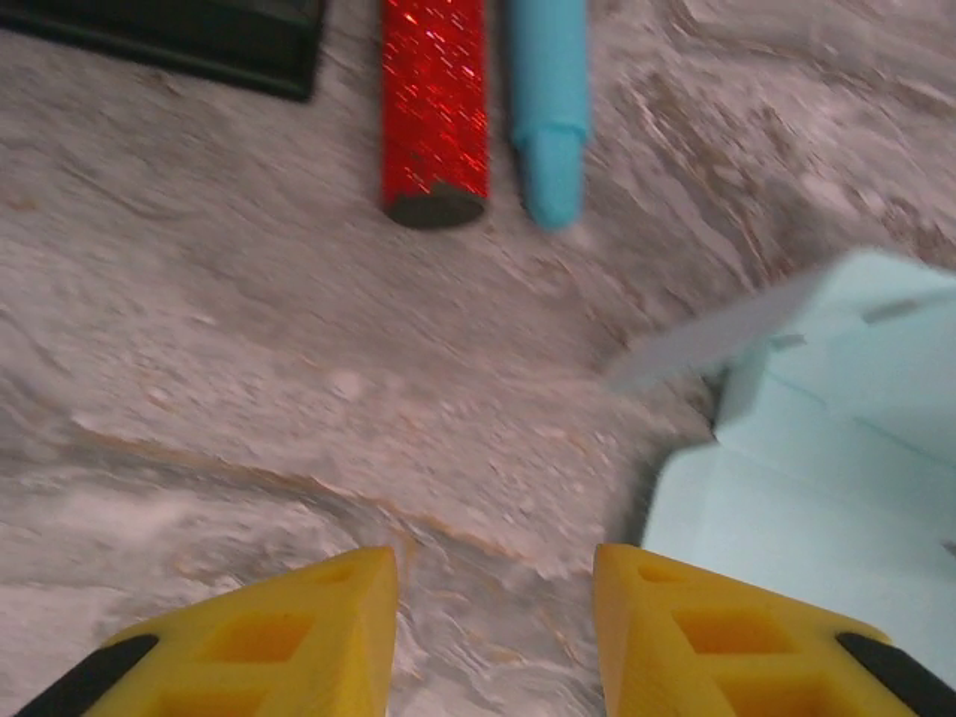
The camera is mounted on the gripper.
One statement says the box at pixel (816, 448) is right of the image centre; another says it is left. Which should be accepted, the first or the second?
the first
To push the box at pixel (816, 448) out of the shot without it ever being centred, should the camera turn left or right?
left
